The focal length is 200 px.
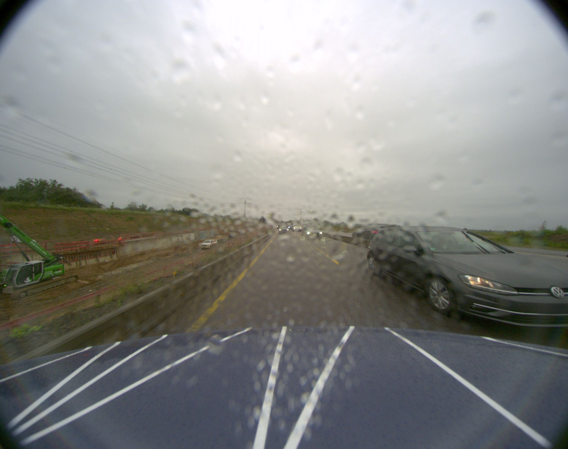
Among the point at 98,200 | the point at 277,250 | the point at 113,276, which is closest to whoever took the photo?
the point at 277,250

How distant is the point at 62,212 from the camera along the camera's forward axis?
116 feet

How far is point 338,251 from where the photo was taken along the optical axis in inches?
475

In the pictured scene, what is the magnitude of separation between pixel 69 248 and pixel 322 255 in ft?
117

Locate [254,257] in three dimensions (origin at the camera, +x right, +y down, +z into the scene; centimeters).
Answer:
(-158, 159, 1020)

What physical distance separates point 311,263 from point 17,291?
24161mm

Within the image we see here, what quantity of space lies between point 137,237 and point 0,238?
55.6ft

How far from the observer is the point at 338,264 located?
8296mm

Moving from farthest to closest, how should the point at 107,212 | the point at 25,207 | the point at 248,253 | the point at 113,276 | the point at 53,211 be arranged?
1. the point at 107,212
2. the point at 53,211
3. the point at 25,207
4. the point at 113,276
5. the point at 248,253

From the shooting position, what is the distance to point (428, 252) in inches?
211

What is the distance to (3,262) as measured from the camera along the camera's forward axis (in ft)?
70.5

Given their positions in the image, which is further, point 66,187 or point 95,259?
point 66,187

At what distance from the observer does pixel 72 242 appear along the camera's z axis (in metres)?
30.6

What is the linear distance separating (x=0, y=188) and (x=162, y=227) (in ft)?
104

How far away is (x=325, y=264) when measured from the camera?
8.30 m

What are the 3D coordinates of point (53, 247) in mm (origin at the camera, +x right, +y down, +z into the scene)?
(-32332, 2863, 27830)

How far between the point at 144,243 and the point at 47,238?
14.8 metres

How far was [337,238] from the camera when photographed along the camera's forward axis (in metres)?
20.8

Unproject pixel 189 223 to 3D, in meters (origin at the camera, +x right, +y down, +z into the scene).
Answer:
(-35.35, -1.36, 73.37)

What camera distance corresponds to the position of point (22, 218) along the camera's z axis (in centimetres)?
2902

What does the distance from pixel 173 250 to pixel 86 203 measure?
30.2 m

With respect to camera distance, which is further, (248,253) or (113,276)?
(113,276)

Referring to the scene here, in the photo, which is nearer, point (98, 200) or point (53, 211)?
point (53, 211)
